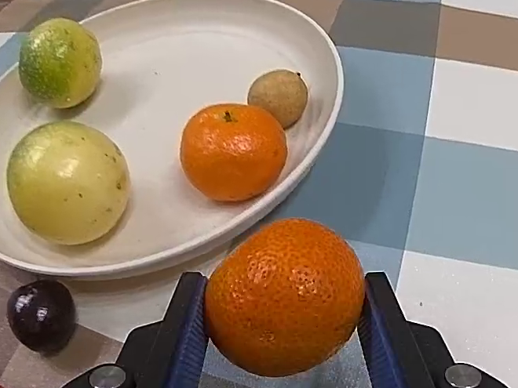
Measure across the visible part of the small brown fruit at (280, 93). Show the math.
Actual span: about 2.8 cm
Opposite edges: (257, 77), (304, 110)
Apparent span = sqrt((304 - 257)^2 + (110 - 77)^2) = 57 px
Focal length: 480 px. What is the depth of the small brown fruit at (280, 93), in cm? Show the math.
Distance from the camera = focal length * actual span / apparent span = 480 * 2.8 / 57 = 23.6 cm
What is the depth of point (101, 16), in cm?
30.6
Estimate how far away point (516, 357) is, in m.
0.153
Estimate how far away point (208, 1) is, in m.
0.305
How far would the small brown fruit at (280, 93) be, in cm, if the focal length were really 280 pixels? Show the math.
Distance from the camera = focal length * actual span / apparent span = 280 * 2.8 / 57 = 13.8 cm
